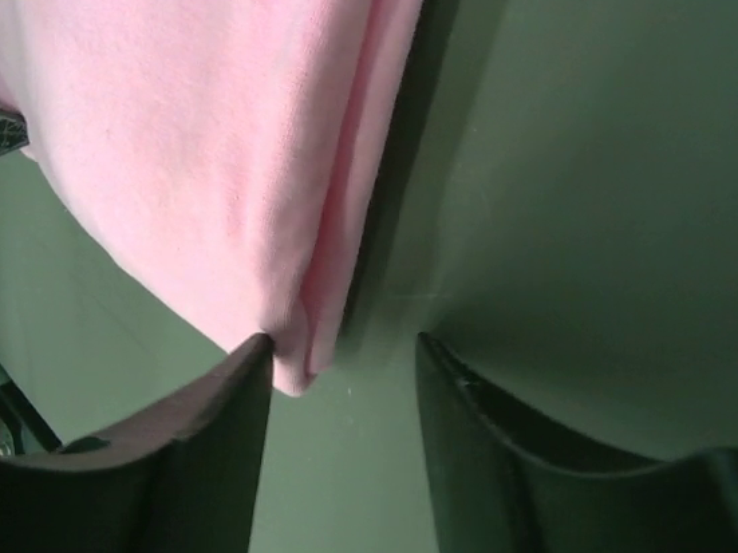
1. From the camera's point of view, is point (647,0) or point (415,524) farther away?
Point (415,524)
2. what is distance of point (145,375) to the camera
27.6 cm
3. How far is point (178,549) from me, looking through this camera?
6.8 cm
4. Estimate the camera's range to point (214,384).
10.2 cm
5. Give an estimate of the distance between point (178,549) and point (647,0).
11.9 cm
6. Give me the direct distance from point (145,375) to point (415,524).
17.0 cm
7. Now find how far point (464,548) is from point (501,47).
10.0 cm
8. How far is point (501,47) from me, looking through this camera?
11.5 cm
